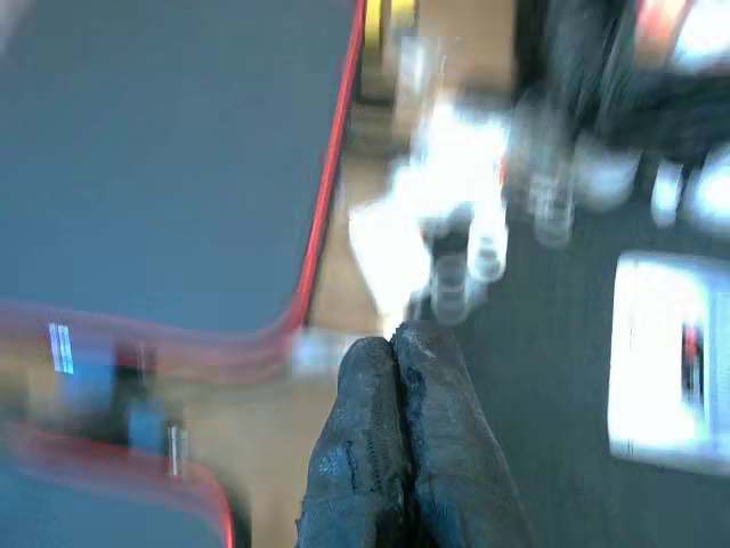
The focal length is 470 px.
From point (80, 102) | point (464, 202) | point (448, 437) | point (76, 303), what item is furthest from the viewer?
point (464, 202)

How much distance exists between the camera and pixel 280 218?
0.273 meters

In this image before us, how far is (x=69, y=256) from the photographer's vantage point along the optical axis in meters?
0.281

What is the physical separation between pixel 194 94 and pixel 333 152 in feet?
0.368

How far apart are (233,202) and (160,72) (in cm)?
12.6

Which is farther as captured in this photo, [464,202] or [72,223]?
[464,202]

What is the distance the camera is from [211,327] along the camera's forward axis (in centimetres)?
25.4

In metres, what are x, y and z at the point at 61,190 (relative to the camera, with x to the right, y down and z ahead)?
(-0.207, -0.053, 0.301)

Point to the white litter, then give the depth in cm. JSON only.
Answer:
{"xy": [460, 171], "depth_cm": 80.3}

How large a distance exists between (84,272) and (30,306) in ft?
0.121

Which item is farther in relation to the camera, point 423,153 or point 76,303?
point 423,153

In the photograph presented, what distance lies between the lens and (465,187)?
2.569 ft

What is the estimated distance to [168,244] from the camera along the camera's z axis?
0.276m

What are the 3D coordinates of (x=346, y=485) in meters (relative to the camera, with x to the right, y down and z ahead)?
(-0.004, 0.028, 0.060)

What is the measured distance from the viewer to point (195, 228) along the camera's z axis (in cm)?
27.8

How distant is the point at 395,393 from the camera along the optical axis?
76 millimetres

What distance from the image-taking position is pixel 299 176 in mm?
282

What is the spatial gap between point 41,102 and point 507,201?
63.9cm
